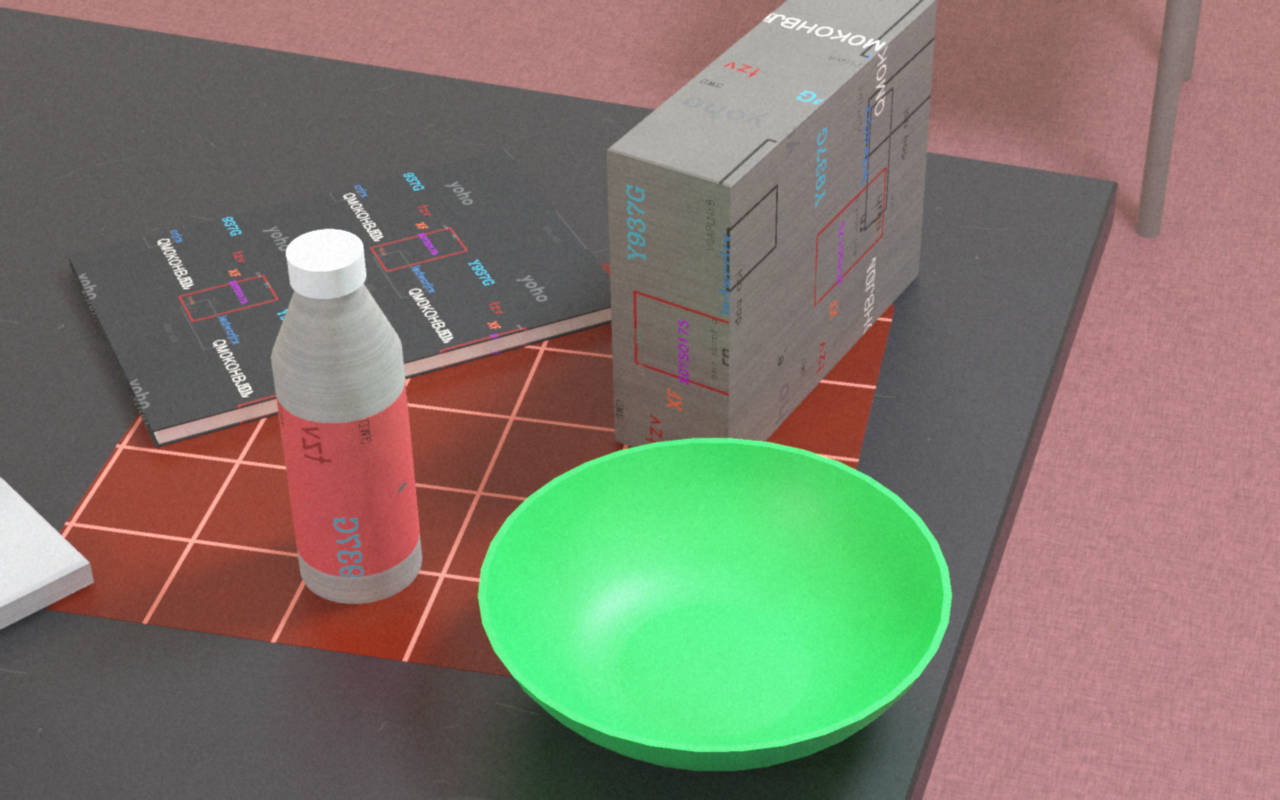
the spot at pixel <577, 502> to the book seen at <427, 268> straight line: 24 cm
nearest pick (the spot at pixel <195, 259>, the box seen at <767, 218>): the box seen at <767, 218>
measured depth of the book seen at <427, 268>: 116 cm
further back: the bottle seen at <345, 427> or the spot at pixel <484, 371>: the spot at pixel <484, 371>
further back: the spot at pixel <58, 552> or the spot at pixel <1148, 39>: the spot at pixel <1148, 39>
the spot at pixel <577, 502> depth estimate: 97 cm
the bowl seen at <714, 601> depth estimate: 97 cm
